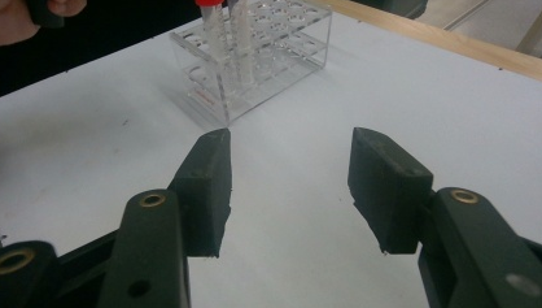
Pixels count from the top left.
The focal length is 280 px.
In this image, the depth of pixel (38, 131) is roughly 29.4cm.
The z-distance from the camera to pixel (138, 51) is 39.7cm.
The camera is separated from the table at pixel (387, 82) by 33.1cm.
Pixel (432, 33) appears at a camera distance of 44.4cm.
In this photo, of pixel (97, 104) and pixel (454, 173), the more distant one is pixel (97, 104).
